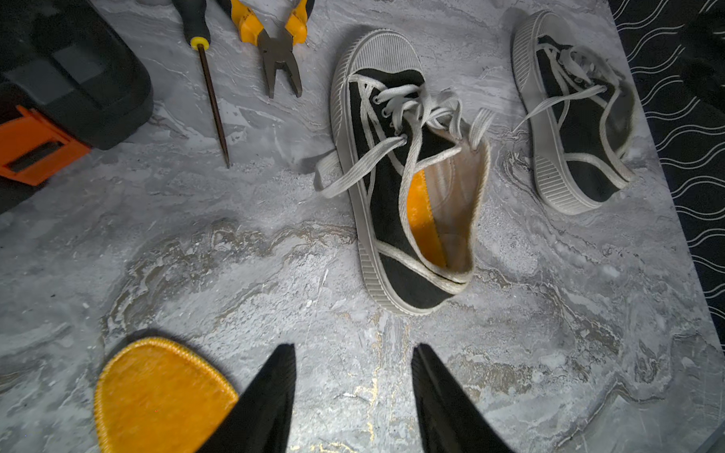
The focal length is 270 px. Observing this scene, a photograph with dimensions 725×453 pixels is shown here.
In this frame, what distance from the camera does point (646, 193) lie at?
0.42 m

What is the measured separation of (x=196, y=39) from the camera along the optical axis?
0.20 meters

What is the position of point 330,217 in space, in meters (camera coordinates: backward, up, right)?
(-0.239, 0.009, -0.029)

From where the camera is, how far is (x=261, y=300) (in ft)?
0.70

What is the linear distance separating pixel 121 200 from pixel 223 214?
2.64 inches

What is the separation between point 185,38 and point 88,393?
246 mm

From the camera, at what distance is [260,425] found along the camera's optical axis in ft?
0.22

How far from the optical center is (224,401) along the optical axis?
194 millimetres

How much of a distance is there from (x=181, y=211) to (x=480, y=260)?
282 mm

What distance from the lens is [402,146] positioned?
0.18 meters

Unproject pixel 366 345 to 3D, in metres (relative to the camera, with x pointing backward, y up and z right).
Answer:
(-0.240, -0.096, 0.003)

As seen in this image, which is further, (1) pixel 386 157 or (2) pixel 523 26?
(2) pixel 523 26

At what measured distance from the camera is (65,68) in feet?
0.39

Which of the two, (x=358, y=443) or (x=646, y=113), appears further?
(x=646, y=113)

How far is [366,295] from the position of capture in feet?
0.80

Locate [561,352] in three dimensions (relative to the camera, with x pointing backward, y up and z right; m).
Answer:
(-0.320, -0.132, 0.226)

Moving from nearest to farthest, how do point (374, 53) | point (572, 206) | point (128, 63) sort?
point (128, 63) → point (374, 53) → point (572, 206)

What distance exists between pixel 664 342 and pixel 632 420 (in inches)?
4.66

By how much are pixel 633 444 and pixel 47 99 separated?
598 mm

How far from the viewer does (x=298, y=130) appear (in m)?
0.24

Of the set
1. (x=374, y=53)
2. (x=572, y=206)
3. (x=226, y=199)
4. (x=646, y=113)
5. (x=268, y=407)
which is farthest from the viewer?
(x=646, y=113)

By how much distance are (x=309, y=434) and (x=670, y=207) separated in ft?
1.97

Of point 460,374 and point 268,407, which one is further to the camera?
point 460,374
